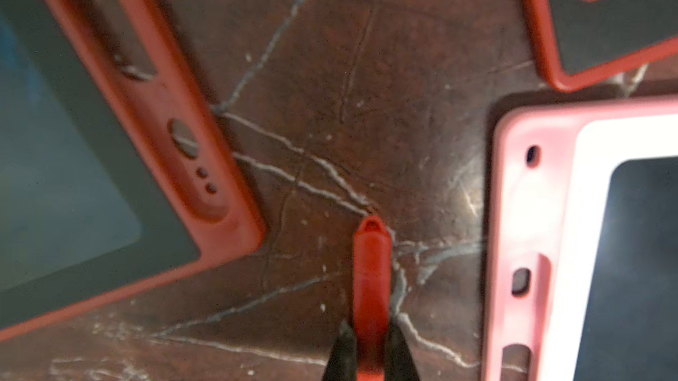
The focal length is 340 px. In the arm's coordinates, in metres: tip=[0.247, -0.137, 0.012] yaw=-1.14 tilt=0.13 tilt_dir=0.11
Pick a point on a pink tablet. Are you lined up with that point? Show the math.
Pink tablet: at (673, 286)
Going straight down, the gripper lands at: (369, 337)
Gap right in the image: about 0.076 m
Gap up in the image: about 0.019 m
Image right, in the arm's axes = (cos(yaw), sin(yaw)) = (cos(-1.14), sin(-1.14)) = (0.418, -0.909)
Image up, in the arm's axes = (-sin(yaw), cos(yaw)) = (0.909, 0.418)
Move = gap right * image right + gap up * image up = 0.076 * (0.418, -0.909) + 0.019 * (0.909, 0.418) = (0.049, -0.061) m
Goal = tip + move = (0.247, -0.137) + (0.049, -0.061) = (0.296, -0.198) m
Distance to move = sqrt(0.049^2 + (-0.061)^2) = 0.078 m
Lined up (within 0.02 m)? 0.078 >= 0.02, so no
